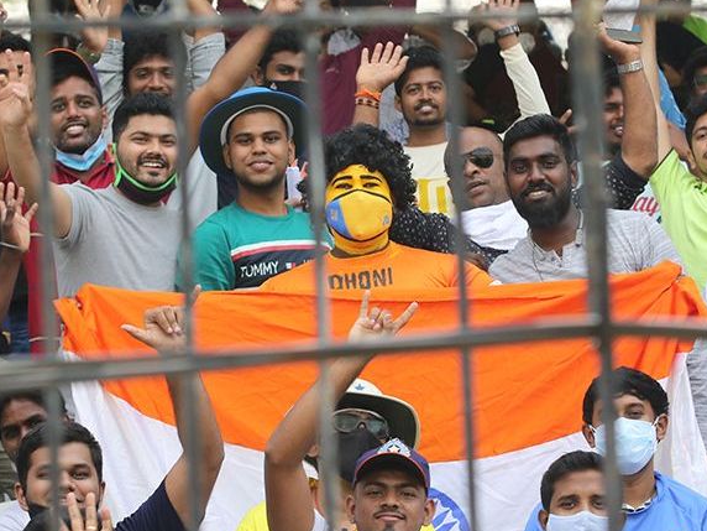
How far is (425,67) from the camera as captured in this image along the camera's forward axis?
1410 cm

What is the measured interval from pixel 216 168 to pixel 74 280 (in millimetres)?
717

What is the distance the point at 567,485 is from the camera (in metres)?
9.88

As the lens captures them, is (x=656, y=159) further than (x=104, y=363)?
Yes

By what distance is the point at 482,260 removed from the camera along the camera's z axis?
12256mm

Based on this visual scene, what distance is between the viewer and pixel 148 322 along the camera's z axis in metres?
7.05

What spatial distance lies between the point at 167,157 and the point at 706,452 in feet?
6.74

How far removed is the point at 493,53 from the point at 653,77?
2.80m

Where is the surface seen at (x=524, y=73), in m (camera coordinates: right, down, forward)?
(0.60, -0.67, 14.52)

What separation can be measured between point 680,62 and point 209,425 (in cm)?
807

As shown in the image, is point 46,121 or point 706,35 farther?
point 706,35

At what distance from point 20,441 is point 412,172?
2072mm

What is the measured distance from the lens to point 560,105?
50.5 feet

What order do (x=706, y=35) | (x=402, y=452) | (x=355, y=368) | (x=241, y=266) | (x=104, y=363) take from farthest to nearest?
(x=706, y=35), (x=241, y=266), (x=402, y=452), (x=355, y=368), (x=104, y=363)

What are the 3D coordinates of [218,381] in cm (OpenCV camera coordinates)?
(-35, 30, 1083)

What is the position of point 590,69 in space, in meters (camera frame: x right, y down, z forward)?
(0.27, -0.23, 4.81)

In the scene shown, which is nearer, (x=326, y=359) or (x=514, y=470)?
(x=326, y=359)

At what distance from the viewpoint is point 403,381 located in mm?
10994

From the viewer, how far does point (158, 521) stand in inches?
373

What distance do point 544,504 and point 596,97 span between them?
200 inches

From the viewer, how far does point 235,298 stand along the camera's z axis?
11199 mm

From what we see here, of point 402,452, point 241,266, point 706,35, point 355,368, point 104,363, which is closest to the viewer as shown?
point 104,363

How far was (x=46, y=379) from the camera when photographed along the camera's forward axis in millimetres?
4562
